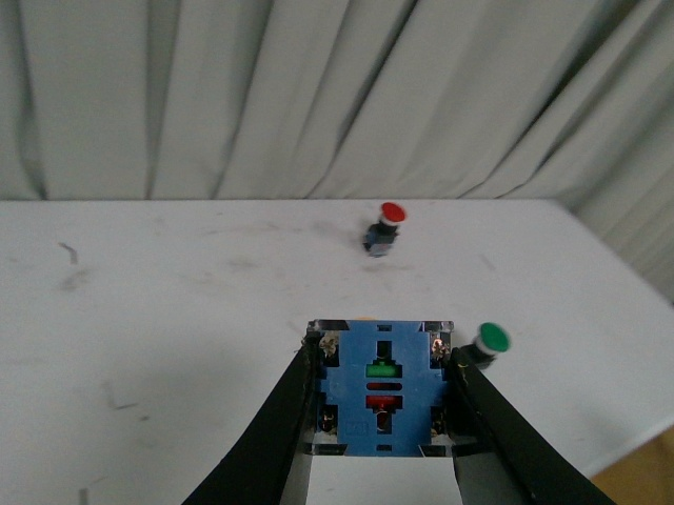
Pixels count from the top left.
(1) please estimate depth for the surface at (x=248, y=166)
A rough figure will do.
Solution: ~53 cm
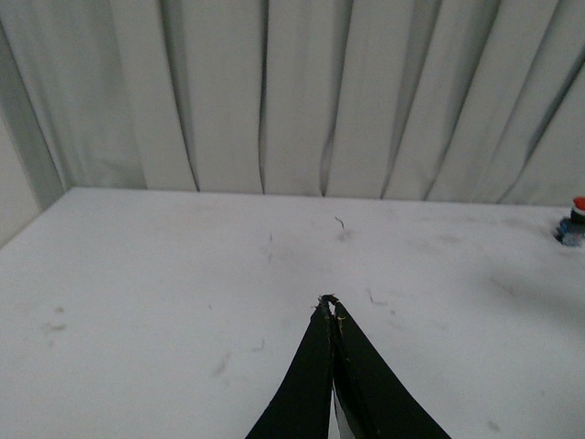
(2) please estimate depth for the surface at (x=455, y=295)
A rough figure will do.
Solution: ~48 cm
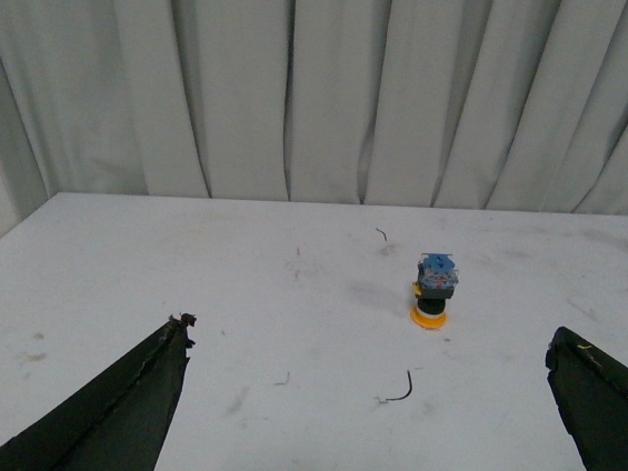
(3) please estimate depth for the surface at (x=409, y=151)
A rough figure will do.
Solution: ~62 cm
